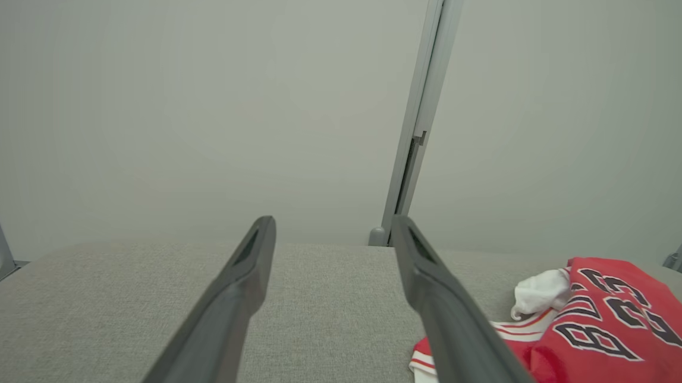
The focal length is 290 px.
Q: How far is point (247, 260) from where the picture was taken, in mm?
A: 80 millimeters
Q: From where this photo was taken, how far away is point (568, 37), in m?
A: 0.641 meters
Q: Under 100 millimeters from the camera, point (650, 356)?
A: no
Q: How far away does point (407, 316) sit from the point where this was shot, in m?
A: 0.293 meters
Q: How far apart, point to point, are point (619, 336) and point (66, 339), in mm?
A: 473 millimeters
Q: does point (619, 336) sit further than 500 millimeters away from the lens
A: no
